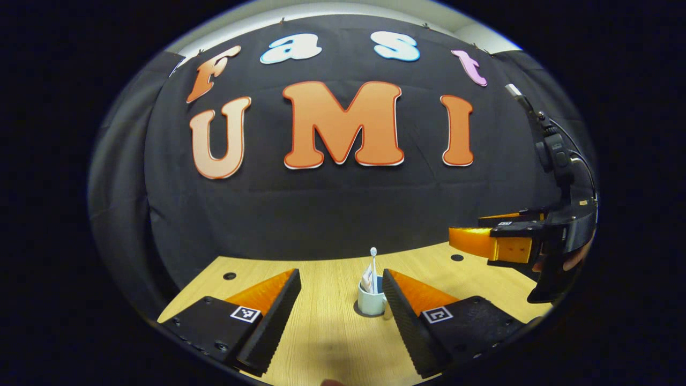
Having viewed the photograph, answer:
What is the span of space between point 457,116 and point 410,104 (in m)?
0.213

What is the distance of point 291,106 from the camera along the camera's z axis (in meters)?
0.448

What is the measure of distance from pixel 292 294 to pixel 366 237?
0.541 metres

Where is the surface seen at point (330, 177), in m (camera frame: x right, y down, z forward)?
(-0.036, -0.071, 0.541)

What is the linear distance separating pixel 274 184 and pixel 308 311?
0.454m

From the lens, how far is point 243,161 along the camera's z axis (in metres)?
0.489

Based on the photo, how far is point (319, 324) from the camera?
320 mm

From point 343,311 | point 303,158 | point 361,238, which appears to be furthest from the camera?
point 361,238

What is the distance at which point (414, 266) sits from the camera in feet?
1.862

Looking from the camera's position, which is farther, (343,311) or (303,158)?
(303,158)

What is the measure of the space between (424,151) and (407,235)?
37.4cm

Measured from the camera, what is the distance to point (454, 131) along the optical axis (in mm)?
503

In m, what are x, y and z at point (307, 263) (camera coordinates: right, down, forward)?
(-0.136, 0.299, 0.624)

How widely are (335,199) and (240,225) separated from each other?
38.4cm

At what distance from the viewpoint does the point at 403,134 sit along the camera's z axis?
0.508 metres

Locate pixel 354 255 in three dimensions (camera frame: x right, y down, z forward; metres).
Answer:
(0.049, 0.269, 0.658)

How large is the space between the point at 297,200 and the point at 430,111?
0.587m

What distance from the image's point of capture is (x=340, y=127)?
483 millimetres

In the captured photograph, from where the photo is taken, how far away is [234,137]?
0.458m

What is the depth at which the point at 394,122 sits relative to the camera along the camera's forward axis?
486mm

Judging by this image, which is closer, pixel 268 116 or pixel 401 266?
pixel 268 116

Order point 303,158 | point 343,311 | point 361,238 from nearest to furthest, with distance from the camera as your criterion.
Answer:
point 343,311 → point 303,158 → point 361,238

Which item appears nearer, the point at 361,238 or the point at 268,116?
the point at 268,116
